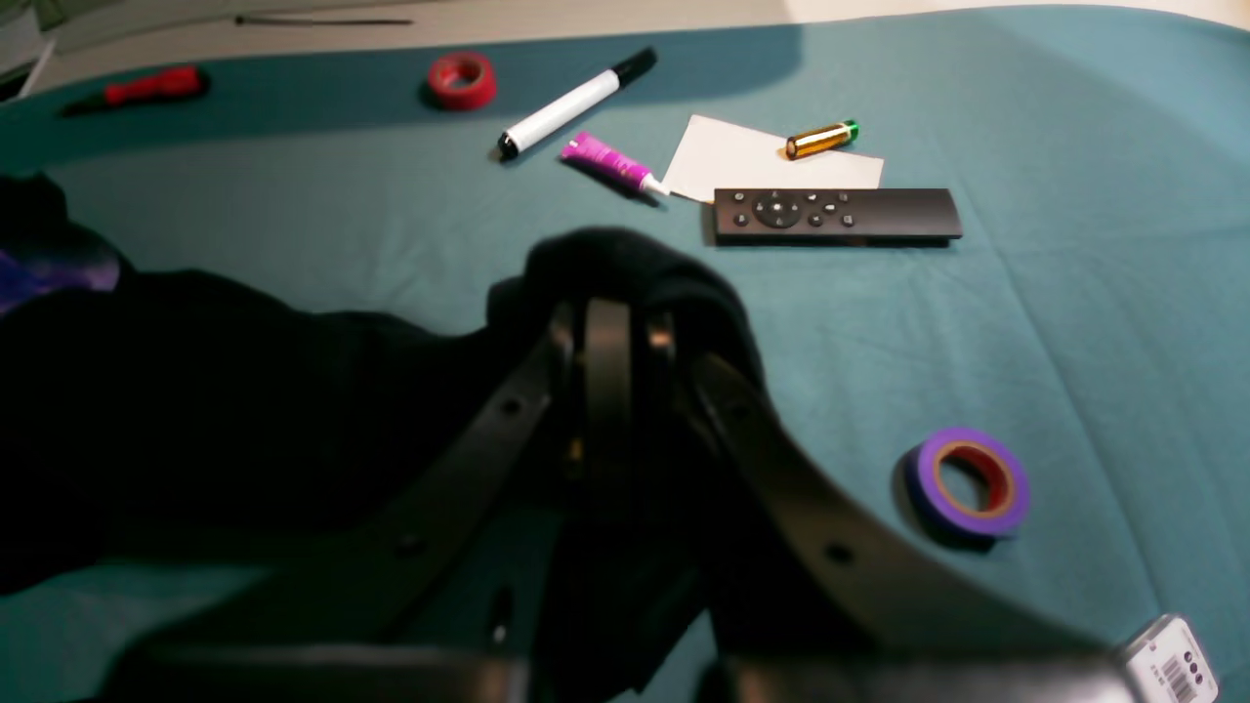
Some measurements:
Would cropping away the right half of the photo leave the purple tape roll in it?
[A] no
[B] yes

A

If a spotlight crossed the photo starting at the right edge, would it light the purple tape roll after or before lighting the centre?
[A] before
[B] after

A

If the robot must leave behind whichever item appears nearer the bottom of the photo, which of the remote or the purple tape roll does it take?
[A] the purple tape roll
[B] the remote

B

